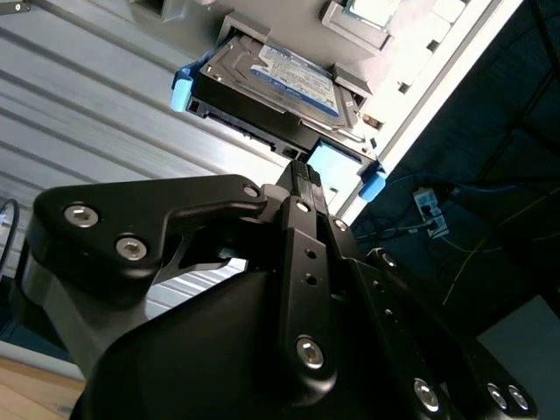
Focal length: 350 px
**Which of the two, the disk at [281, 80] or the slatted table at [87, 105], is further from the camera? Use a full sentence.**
Of the disk at [281, 80] and the slatted table at [87, 105], the one farther from the camera is the slatted table.

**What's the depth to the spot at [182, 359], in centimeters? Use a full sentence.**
The camera is separated from the spot at [182, 359] by 6.0 cm.

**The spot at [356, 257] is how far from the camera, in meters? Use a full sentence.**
Relative to the camera, the spot at [356, 257] sits at a depth of 0.114 m.

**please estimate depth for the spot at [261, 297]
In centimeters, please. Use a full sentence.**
The range from the camera to the spot at [261, 297] is 8.2 cm.

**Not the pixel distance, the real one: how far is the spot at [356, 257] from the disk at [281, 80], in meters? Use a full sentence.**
The Euclidean distance from the spot at [356, 257] to the disk at [281, 80] measures 0.136 m.

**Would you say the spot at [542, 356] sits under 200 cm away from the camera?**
Yes

